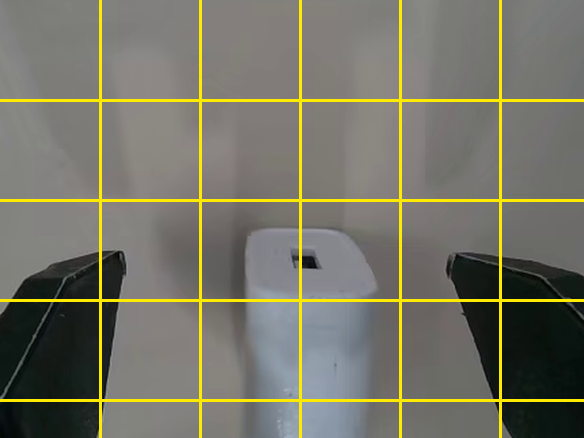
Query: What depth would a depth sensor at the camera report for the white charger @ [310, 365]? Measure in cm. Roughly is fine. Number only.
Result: 9
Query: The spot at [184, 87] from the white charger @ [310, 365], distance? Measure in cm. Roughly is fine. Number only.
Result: 6
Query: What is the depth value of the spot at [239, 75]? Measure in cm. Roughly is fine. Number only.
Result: 11
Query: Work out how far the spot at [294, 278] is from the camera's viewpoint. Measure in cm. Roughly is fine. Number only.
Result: 10
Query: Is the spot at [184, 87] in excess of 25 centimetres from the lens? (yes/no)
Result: no
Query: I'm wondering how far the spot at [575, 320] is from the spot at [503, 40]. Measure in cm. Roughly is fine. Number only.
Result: 7
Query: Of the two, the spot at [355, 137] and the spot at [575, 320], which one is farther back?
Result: spot at [355, 137]
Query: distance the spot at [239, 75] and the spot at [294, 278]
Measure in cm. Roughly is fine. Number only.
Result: 5
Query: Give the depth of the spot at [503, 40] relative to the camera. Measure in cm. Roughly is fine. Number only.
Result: 11
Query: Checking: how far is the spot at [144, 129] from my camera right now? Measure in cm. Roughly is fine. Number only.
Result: 11
